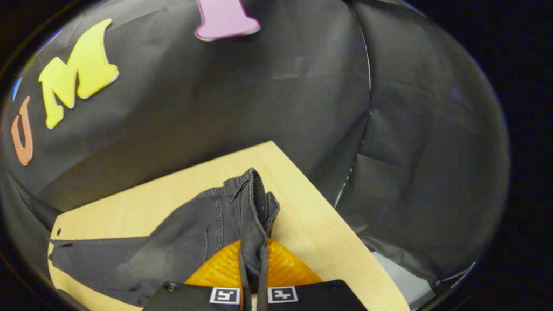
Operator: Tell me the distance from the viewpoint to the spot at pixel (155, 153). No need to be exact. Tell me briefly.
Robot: The depth of the spot at pixel (155, 153) is 0.35 meters.
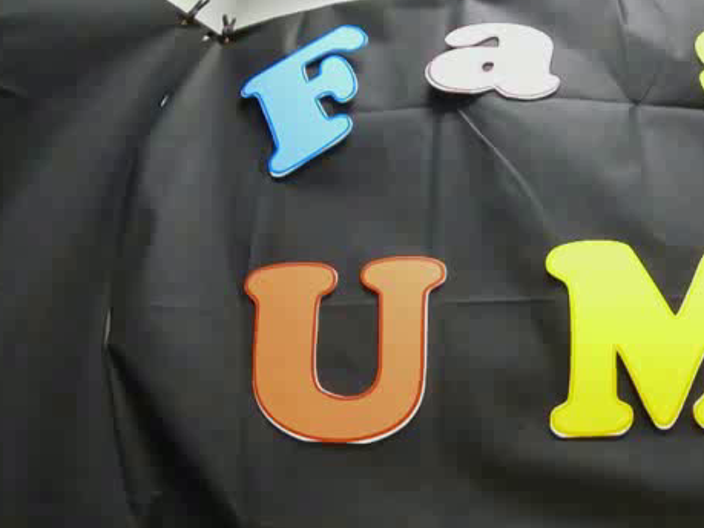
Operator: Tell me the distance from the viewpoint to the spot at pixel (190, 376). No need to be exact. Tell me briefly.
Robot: The depth of the spot at pixel (190, 376) is 0.74 meters.
